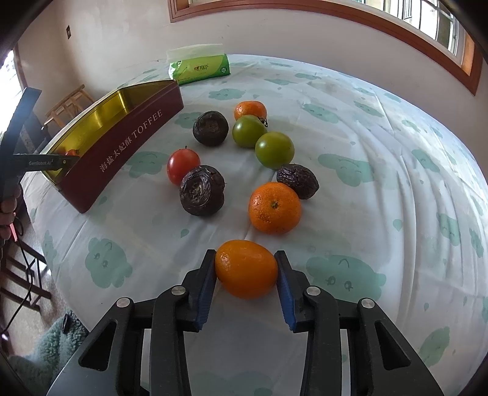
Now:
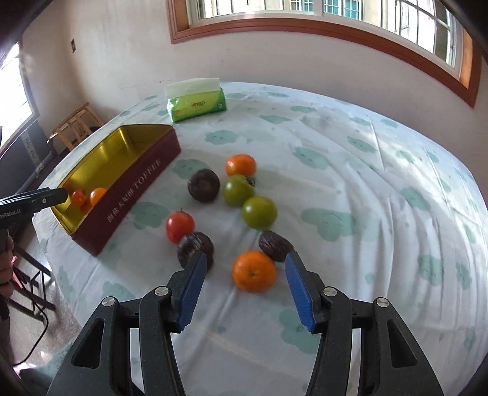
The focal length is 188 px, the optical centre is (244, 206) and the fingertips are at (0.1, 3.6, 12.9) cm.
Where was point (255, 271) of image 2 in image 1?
[278, 202]
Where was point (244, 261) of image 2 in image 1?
[263, 191]
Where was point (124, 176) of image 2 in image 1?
[121, 124]
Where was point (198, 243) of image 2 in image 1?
[206, 174]
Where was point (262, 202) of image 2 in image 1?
[278, 137]
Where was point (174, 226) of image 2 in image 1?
[176, 163]
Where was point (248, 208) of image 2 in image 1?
[262, 144]
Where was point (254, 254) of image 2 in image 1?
[275, 184]
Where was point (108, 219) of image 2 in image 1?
[101, 168]
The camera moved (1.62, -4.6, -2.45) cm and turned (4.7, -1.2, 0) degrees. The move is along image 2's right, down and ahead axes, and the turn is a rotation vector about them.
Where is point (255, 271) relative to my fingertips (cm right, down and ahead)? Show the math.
Match in image 1: (278, 202)
Lens distortion: small
Without the rotation = (278, 202) rotated by (-4.7, 1.2, 0) degrees = (282, 217)
Parallax in y = 217 − 271 = -54 px
Pixels from centre = 217 − 206 = 11 px
Depth = (focal length × move down − pixels from centre × move ahead) / parallax = (188 × (-4.6) − 11 × (-2.45)) / (-54) = (-864.8 − (-26.95)) / (-54) = -837.85 / (-54) = 15.5 cm
Right of the camera ≈ 0.9 cm
Down from the camera ≈ 5.6 cm
From the fingertips = (right, down, depth) − fingertips = (0.9, 5.6, 15.5) − (0.1, 3.6, 12.9) = (0.8, 2.0, 2.6) cm
Between the fingers? no
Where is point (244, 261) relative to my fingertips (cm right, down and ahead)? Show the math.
Match in image 1: (263, 191)
Lens distortion: small
Without the rotation = (263, 191) rotated by (-4.7, 1.2, 0) degrees = (267, 206)
Parallax in y = 206 − 261 = -55 px
Pixels from centre = 206 − 206 = 0 px
Depth = (focal length × move down − pixels from centre × move ahead) / parallax = (188 × (-4.6) − 0 × (-2.45)) / (-55) = (-864.8 − 0) / (-55) = -864.8 / (-55) = 15.7 cm
Right of the camera = (x − centre x) × depth / focal length = (244 − 244) × 15.7 / 188 = 0.0 cm
Down from the camera = (y − centre y) × depth / focal length = (261 − 206) × 15.7 / 188 = 4.6 cm
From the fingertips = (right, down, depth) − fingertips = (0.0, 4.6, 15.7) − (0.1, 3.6, 12.9) = (-0.1, 1.0, 2.8) cm
Between the fingers? no
